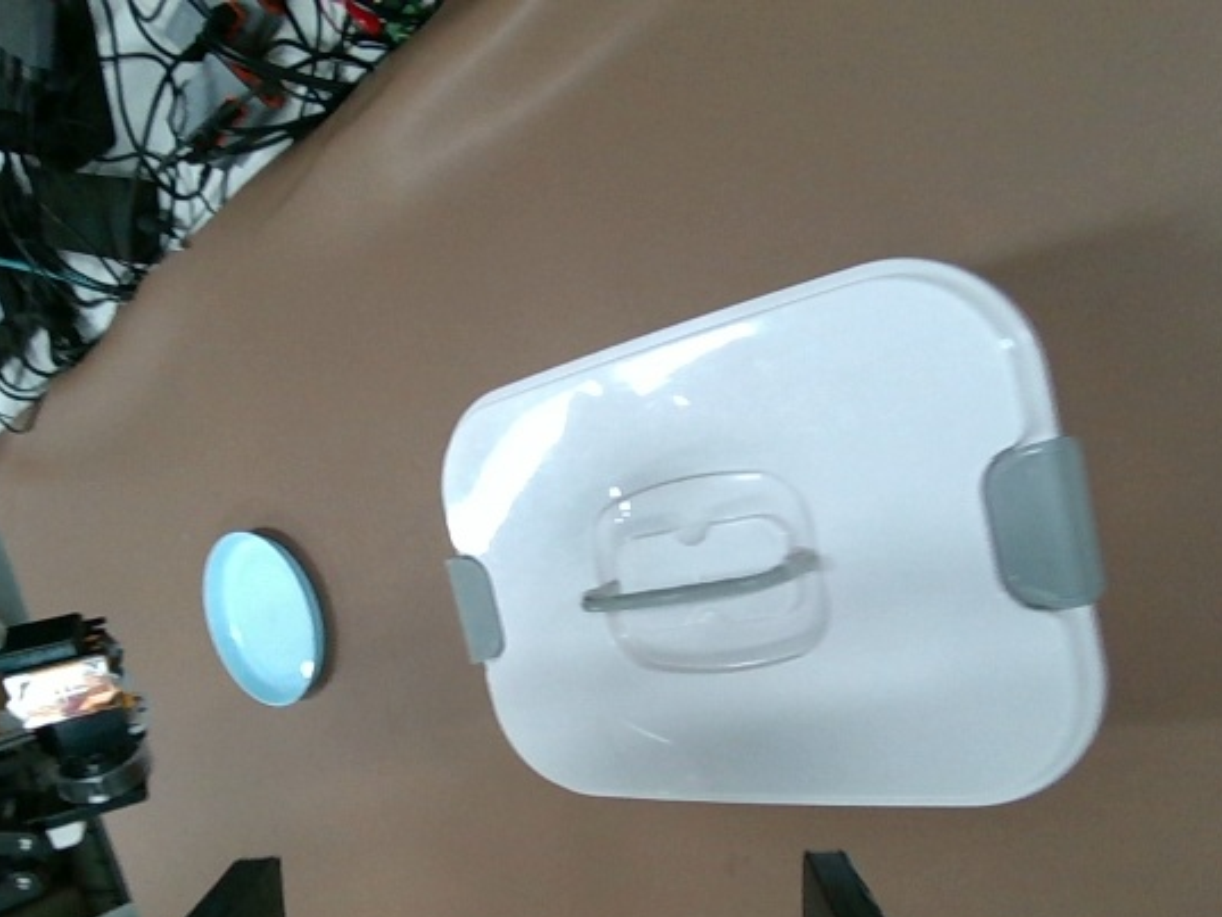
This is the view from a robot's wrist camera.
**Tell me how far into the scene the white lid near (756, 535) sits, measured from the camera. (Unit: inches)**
16.3 inches.

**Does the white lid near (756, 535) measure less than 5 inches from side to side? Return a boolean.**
False

